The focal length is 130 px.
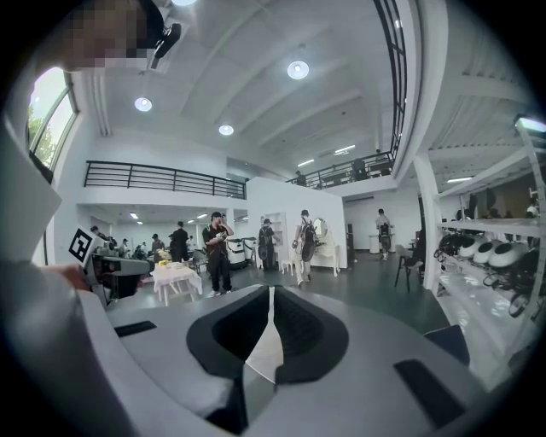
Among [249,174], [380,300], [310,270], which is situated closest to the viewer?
[380,300]

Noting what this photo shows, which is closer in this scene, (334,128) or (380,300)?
(380,300)

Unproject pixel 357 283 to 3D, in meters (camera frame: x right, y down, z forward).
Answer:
(1.824, 1.375, 2.320)

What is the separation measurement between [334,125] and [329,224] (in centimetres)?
504.4

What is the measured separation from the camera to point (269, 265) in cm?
388.7

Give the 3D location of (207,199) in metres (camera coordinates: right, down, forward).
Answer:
(-2.345, -0.747, 4.263)

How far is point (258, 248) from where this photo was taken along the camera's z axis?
3.904 m

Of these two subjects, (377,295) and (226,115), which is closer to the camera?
(377,295)

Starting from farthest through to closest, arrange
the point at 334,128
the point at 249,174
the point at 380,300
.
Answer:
the point at 249,174, the point at 334,128, the point at 380,300

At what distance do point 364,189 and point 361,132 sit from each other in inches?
149.39

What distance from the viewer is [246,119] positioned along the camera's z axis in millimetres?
4582

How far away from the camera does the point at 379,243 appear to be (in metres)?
4.250

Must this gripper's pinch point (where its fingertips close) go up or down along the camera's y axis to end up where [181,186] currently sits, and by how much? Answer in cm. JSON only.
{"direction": "up", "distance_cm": 121.1}

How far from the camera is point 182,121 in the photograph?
366.0 centimetres

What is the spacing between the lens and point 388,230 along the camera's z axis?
11.348 ft

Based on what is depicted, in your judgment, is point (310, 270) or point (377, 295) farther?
point (310, 270)

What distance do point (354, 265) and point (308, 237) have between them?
2.089 m

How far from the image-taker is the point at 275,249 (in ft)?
13.534

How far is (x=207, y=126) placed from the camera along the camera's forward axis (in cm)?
440.0

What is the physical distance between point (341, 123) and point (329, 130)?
2.246 feet

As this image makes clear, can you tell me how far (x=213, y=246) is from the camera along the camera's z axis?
7.835 feet

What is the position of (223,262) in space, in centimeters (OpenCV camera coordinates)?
(-102.2, 87.3, 248.7)

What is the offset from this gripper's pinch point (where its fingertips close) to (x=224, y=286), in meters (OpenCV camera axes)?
(-1.040, 1.371, 2.387)

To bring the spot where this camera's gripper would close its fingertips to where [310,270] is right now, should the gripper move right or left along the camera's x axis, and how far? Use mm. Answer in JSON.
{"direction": "right", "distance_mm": 1141}

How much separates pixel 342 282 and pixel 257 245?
9.900ft

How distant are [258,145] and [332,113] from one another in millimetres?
4000

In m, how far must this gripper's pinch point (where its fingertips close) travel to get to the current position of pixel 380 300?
2.615
